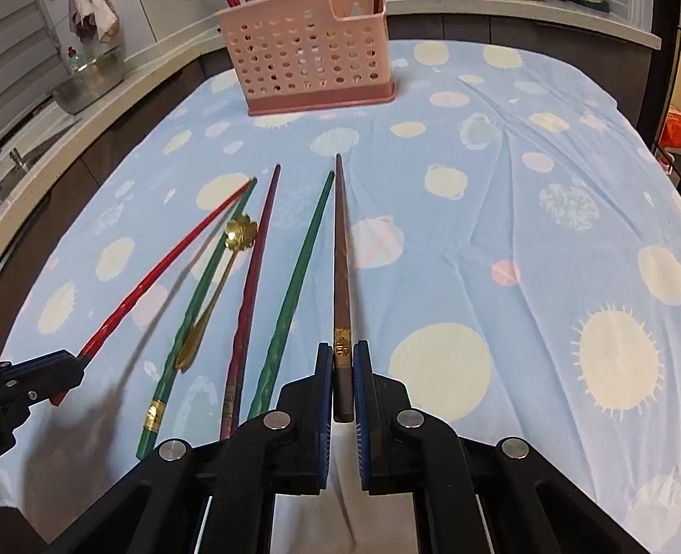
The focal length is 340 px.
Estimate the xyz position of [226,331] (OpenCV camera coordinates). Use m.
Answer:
(-0.070, 0.033, 0.197)

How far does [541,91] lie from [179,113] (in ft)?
1.774

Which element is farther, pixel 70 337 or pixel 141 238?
pixel 141 238

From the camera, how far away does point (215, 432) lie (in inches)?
6.23

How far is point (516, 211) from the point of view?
0.691 feet

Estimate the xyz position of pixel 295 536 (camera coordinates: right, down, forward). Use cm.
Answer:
(-2.1, 11.9, 12.0)

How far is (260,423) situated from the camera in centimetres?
7.3

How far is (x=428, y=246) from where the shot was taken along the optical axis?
20.7 cm

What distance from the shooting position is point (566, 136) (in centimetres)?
25.6

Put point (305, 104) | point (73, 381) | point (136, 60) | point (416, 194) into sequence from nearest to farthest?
point (73, 381) < point (416, 194) < point (305, 104) < point (136, 60)

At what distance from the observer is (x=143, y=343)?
0.662 feet

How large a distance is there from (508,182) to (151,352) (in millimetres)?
285

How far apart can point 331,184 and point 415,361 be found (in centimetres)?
15.7

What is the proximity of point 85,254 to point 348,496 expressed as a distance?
339mm

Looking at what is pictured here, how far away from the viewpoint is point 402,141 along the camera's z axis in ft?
0.932

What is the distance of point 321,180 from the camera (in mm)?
268

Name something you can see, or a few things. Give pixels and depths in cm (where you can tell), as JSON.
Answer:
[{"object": "metal bowl", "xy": [88, 82], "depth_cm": 59.8}, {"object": "brown chopstick", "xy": [341, 253]}]

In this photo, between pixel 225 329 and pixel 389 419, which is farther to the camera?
pixel 225 329
